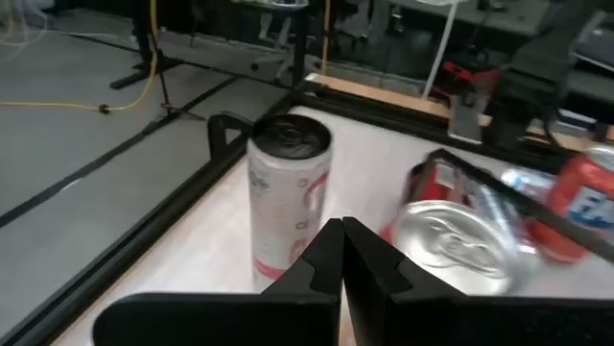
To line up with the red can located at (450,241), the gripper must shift right.
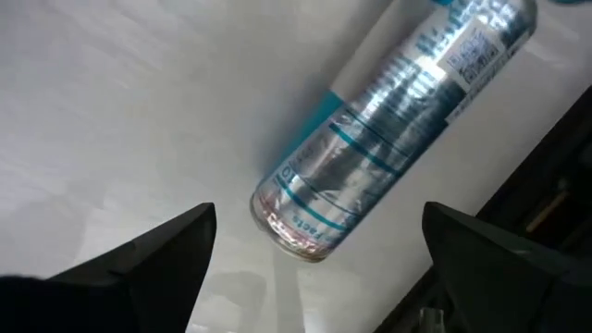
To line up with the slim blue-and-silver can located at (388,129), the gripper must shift right.
